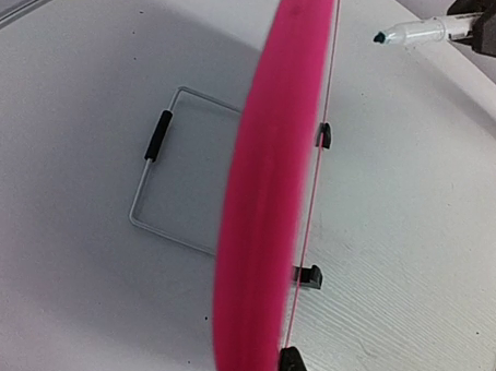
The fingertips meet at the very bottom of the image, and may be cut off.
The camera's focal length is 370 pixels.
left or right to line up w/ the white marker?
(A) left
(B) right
B
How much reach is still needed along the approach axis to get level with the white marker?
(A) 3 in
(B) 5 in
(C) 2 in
A
